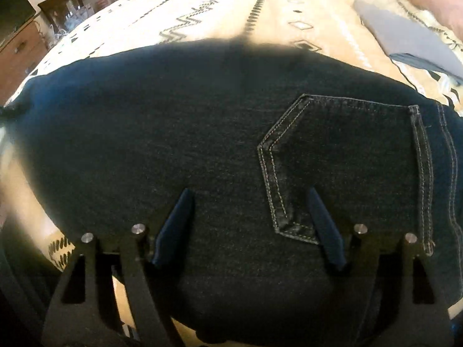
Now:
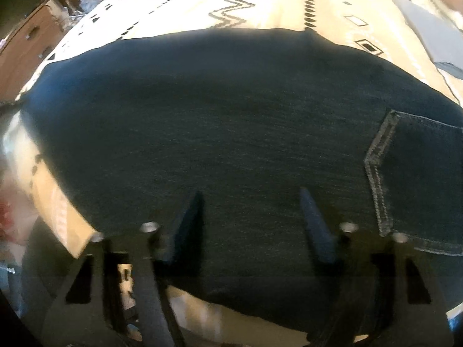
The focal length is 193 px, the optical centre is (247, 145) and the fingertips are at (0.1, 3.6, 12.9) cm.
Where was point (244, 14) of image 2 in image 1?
[188, 31]
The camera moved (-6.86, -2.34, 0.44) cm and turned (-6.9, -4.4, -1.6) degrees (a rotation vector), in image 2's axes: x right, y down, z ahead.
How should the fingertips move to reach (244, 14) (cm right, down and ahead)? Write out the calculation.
In image 1: (188, 31)
Lens distortion: too large to triangulate
Estimated depth ≈ 25.1 cm
Right of the camera ≈ -0.4 cm
Down from the camera ≈ -20.4 cm
Offset = (right, down, depth) - fingertips = (-0.4, -20.4, 25.1) - (0.1, 3.6, 12.9) = (-0.5, -24.0, 12.2) cm
Would closing now pinch that exact spot? no
